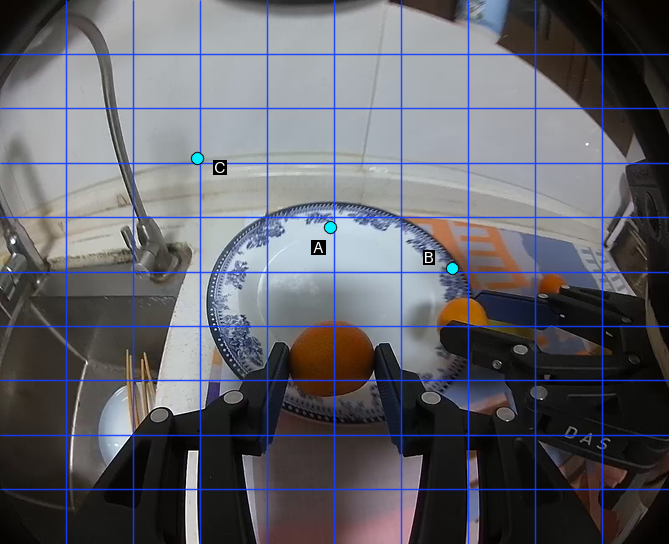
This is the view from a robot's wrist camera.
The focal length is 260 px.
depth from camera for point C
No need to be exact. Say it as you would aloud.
Nine inches
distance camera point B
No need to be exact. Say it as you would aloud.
Nine inches
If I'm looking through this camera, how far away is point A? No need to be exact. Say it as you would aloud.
Ten inches
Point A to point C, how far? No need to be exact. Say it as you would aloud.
Seven inches
